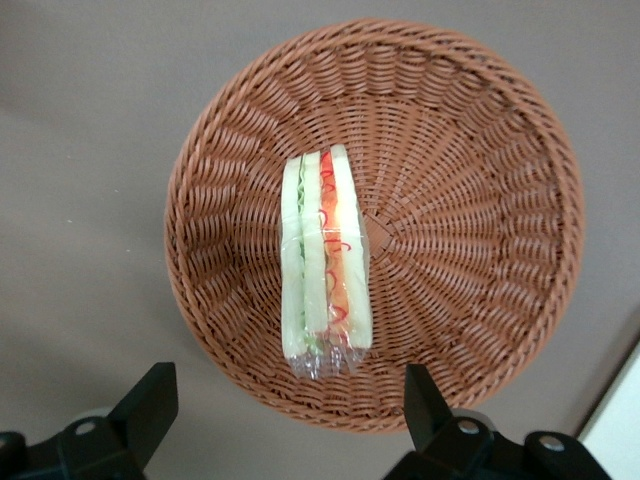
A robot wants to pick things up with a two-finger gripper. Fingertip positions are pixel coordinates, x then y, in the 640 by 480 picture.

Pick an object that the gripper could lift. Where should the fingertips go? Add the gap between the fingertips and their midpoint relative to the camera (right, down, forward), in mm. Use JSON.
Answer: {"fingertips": [[257, 290], [394, 282]], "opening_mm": 83, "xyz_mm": [2, 25, 234]}

